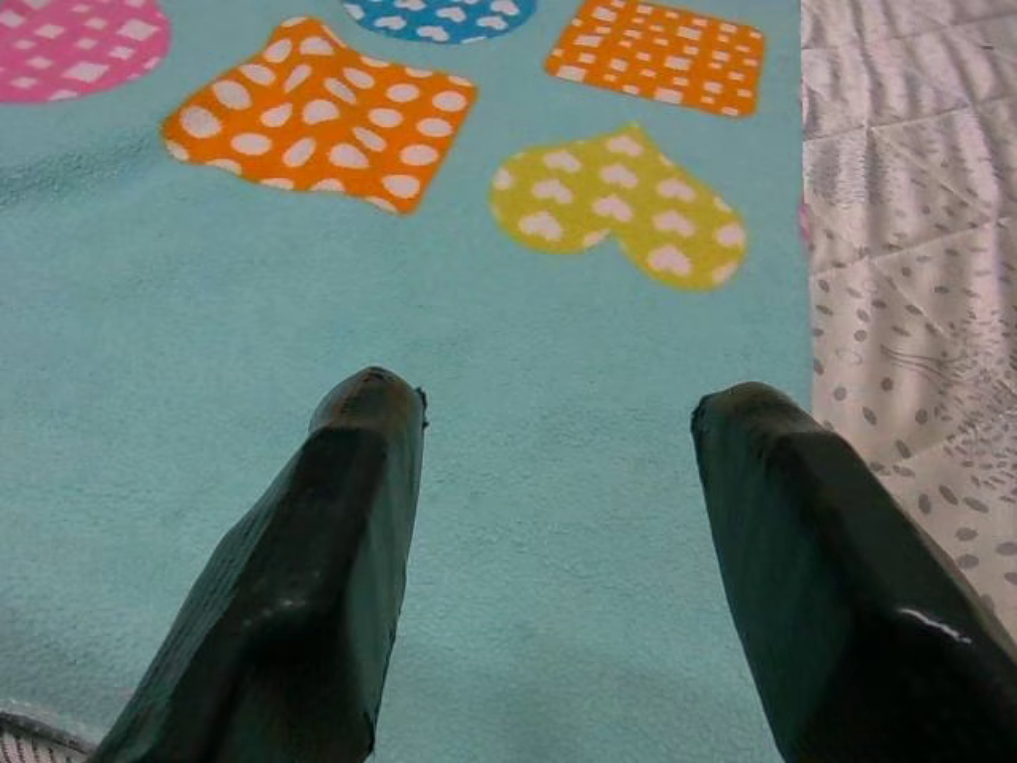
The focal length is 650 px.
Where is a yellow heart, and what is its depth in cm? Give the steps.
Pixel: (620, 197)
Edge pixels: (500, 165), (744, 230)
Apparent size = sqrt((744 - 500)^2 + (230 - 165)^2) = 253 px
Physical size ≈ 13.0 cm
Depth = focal length * physical size / apparent size = 650 * 13.0 / 253 = 33.4 cm
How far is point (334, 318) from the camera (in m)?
0.260
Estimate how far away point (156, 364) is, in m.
0.236
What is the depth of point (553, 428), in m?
0.239
